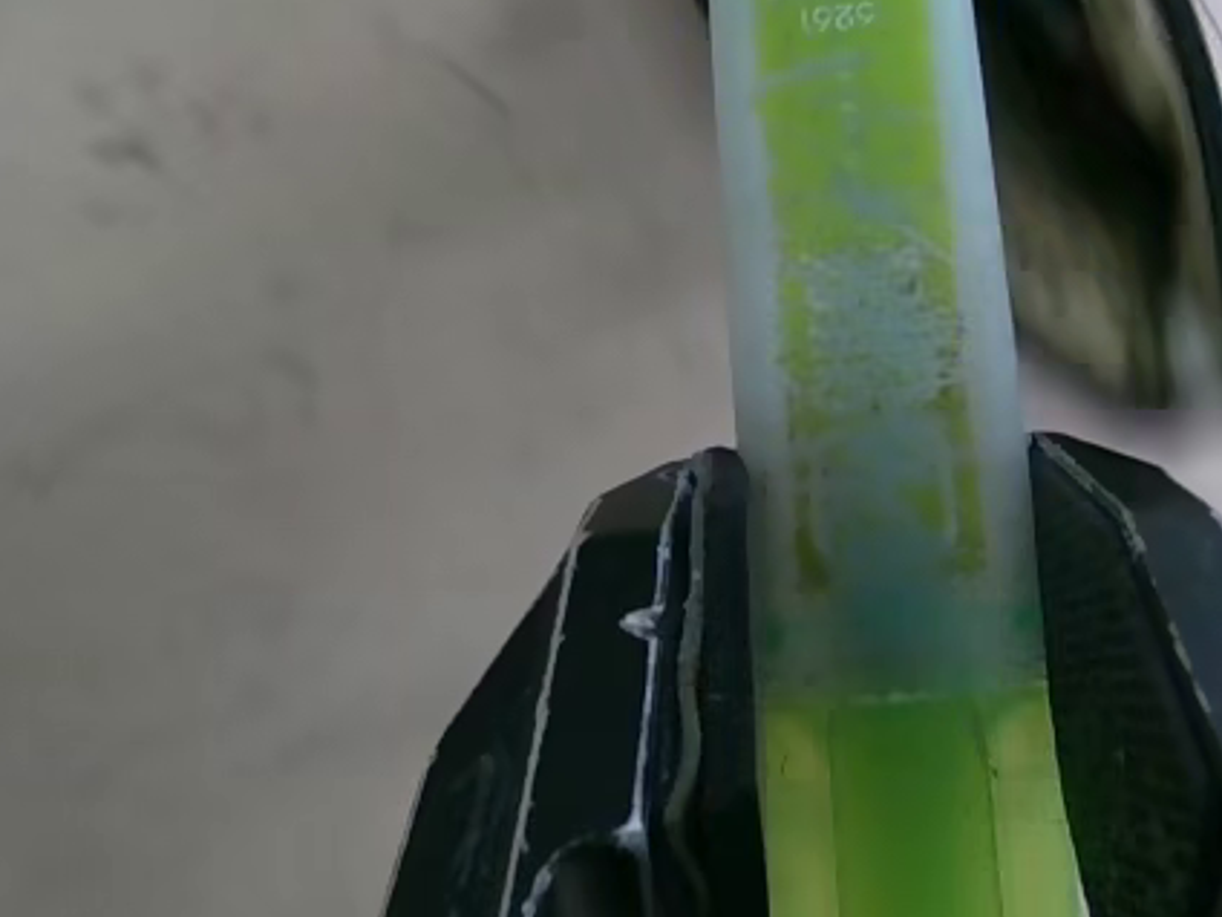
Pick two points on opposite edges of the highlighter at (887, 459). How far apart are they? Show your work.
Physical size ≈ 2.3 cm
Endpoints: (748, 468), (1027, 451)
Size in pixels = √((1027 - 748)² + (468 - 451)²) = 280 px
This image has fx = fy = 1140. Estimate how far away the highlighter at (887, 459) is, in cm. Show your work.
Distance = focal length · physical size / size in pixels = 1140 · 2.3 / 280 = 9.4 cm
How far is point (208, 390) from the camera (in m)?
0.131
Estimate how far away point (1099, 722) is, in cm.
7.5
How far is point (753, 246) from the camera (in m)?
0.097
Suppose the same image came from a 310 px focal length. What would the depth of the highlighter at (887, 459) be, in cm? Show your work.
Distance = focal length · physical size / size in pixels = 310 · 2.3 / 280 = 2.5 cm
